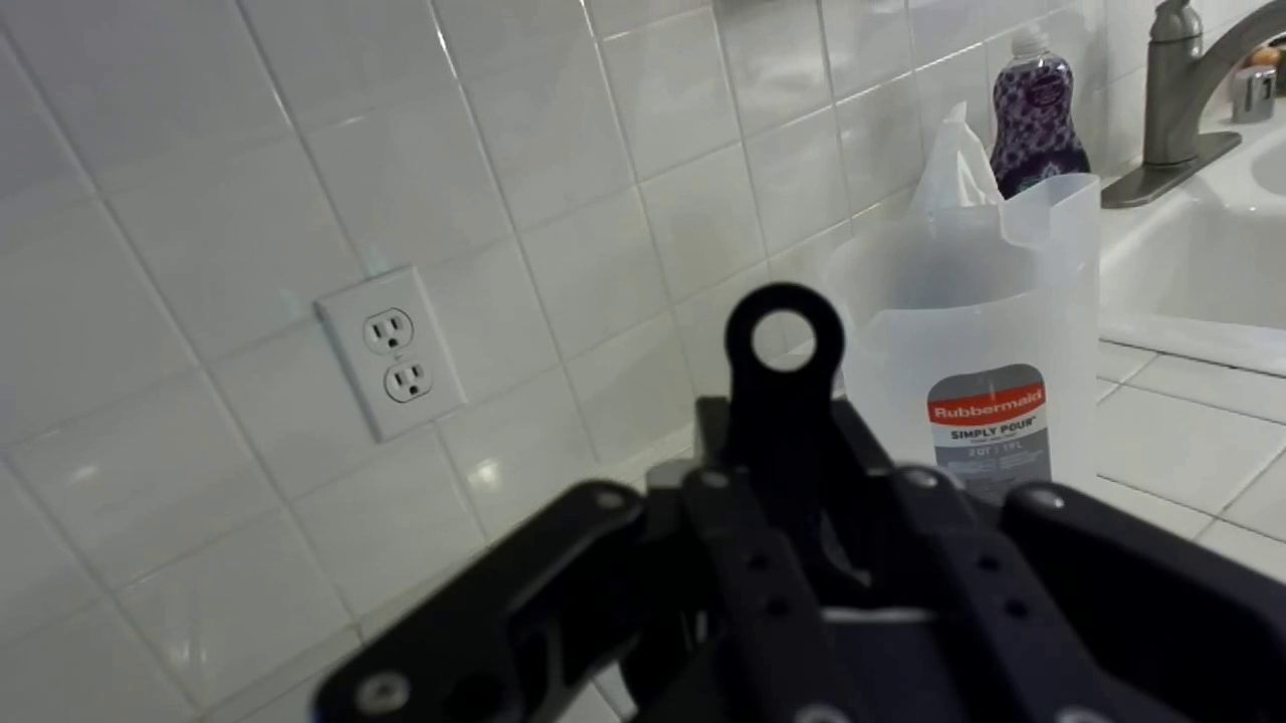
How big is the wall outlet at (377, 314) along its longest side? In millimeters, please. That's around 112 millimetres.
